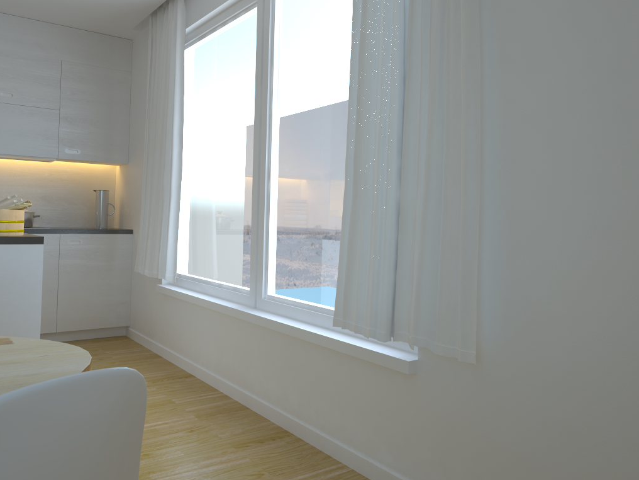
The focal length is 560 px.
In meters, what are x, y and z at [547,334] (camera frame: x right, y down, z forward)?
(0.70, 0.29, 1.72)

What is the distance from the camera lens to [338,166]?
271 cm

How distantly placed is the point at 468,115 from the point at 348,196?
2.24 ft

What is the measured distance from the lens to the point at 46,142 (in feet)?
15.4

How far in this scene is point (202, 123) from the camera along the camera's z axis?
4012 millimetres

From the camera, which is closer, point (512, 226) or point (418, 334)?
point (512, 226)

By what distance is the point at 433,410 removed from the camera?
210 centimetres

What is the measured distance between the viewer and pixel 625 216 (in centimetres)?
152

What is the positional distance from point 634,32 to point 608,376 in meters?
0.95

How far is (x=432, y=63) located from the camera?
198cm

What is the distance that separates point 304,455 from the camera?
8.51ft

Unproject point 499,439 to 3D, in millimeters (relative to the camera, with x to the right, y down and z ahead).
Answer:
(590, 650, 1866)

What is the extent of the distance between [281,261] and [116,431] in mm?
2482

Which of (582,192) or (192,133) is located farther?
(192,133)

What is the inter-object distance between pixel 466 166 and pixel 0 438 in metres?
1.61

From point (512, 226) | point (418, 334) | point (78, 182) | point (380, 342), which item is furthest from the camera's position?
point (78, 182)

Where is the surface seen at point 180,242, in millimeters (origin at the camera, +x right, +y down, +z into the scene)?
(-1079, 15, 4320)

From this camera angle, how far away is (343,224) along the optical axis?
238 cm

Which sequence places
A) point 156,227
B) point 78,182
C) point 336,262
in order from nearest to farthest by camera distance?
1. point 336,262
2. point 156,227
3. point 78,182

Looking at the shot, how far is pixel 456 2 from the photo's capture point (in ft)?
6.27

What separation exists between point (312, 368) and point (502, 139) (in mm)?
1449

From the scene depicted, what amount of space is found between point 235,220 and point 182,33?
1.53 meters

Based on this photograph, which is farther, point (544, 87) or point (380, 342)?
point (380, 342)
